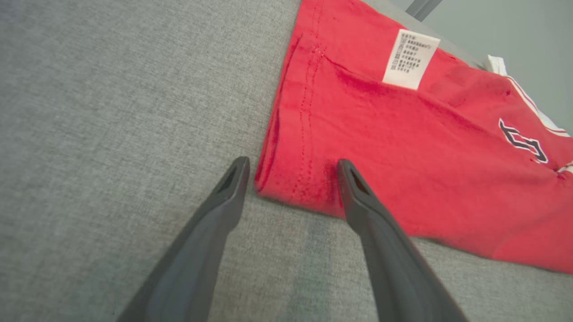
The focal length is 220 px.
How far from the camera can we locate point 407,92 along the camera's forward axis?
0.463ft

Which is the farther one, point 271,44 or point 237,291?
point 271,44

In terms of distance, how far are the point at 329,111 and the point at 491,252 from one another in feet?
0.442

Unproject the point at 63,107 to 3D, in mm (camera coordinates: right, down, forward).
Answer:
(-89, -19, 83)

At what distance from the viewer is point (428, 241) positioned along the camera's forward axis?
0.122 m

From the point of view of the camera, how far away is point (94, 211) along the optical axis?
7.5cm

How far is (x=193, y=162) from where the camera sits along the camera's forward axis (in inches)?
3.63

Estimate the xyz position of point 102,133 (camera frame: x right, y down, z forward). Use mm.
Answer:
(-73, -8, 85)

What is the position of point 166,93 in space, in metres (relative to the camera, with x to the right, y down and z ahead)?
(-0.055, -0.028, 0.099)

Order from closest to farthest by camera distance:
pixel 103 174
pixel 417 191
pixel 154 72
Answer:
pixel 103 174 < pixel 154 72 < pixel 417 191

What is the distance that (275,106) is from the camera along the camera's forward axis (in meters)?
0.114

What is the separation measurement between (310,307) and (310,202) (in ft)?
0.141

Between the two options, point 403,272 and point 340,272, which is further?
point 340,272

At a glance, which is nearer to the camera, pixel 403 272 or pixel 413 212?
pixel 403 272

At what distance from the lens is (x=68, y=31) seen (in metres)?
0.095

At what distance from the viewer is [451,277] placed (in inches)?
4.55

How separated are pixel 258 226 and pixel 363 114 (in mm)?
91

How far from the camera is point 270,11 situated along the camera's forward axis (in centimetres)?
14.7

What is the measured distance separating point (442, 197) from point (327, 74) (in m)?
0.101

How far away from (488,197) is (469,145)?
0.038 meters

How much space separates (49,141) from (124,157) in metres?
0.027

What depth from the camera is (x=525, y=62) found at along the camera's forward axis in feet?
1.918

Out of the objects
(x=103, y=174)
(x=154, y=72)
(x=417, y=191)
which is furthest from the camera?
(x=417, y=191)
